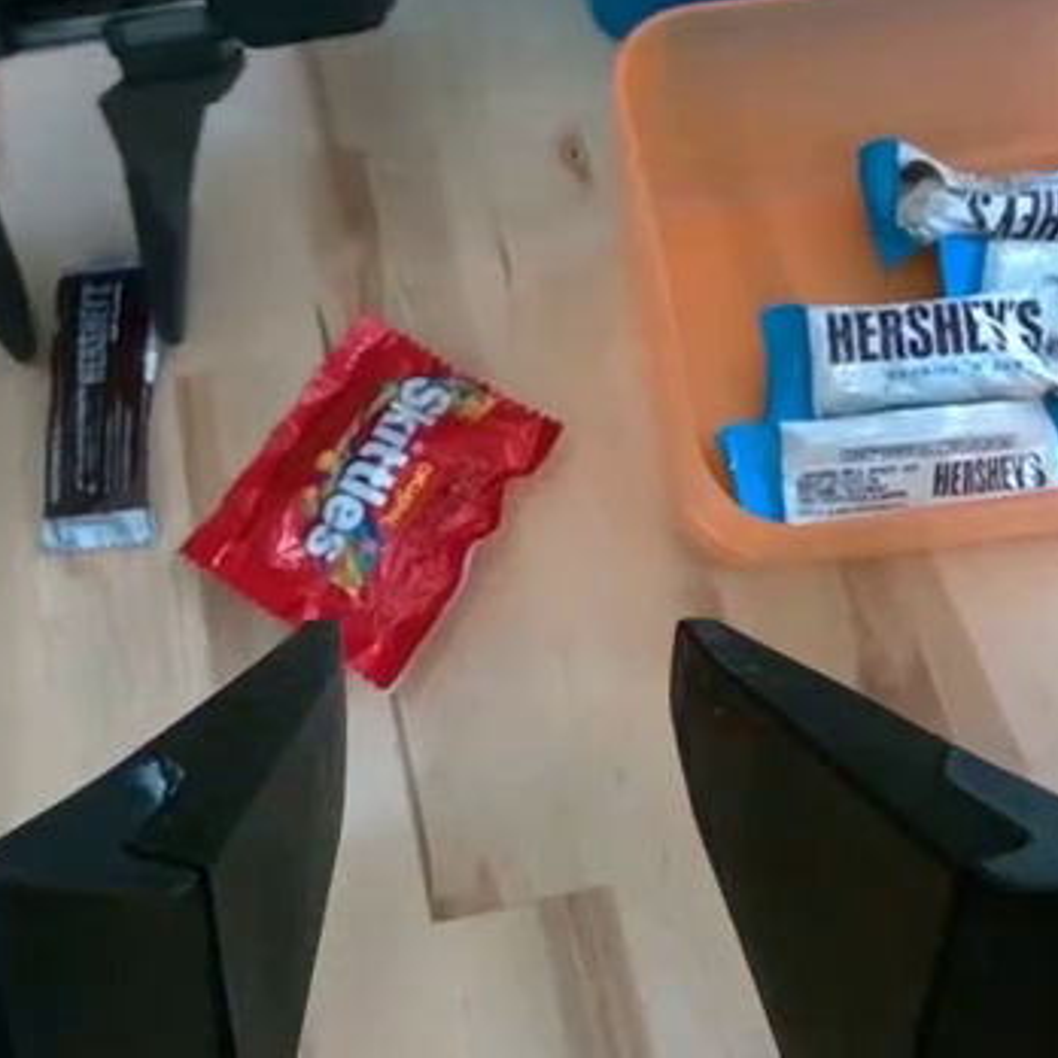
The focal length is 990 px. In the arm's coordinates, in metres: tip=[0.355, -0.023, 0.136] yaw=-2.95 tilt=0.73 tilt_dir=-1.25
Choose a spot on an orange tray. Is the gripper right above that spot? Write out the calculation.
Orange tray: pixel (1038, 65)
Where the gripper would land: (555, 782)
Error right in the image ≈ 0.129 m
Error up in the image ≈ 0.172 m
Image right, in the arm's axes = (cos(yaw), sin(yaw)) = (cos(-2.95), sin(-2.95)) = (-0.982, -0.190)
Image up, in the arm's axes = (-sin(yaw), cos(yaw)) = (0.190, -0.982)
Move = error right × image right + error up × image up = 0.129 × (-0.982, -0.190) + 0.172 × (0.190, -0.982) = (-0.094, -0.193) m
Target = tip + move = (0.355, -0.023) + (-0.094, -0.193) = (0.261, -0.216) m
Length of the move = √((-0.094)² + (-0.193)²) = 0.215 m
Lined up (within 0.02 m)? 0.215 ≥ 0.02, so no
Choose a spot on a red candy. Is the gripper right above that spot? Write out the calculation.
Red candy: pixel (357, 515)
Where the gripper would land: (555, 782)
Error right in the image ≈ -0.048 m
Error up in the image ≈ 0.064 m
Image right, in the arm's axes = (cos(yaw), sin(yaw)) = (cos(-2.95), sin(-2.95)) = (-0.982, -0.190)
Image up, in the arm's axes = (-sin(yaw), cos(yaw)) = (0.190, -0.982)
Move = error right × image right + error up × image up = -0.048 × (-0.982, -0.190) + 0.064 × (0.190, -0.982) = (0.059, -0.054) m
Target = tip + move = (0.355, -0.023) + (0.059, -0.054) = (0.414, -0.077) m
Length of the move = √(0.059² + (-0.054)²) = 0.080 m
Lined up (within 0.02 m)? 0.080 ≥ 0.02, so no
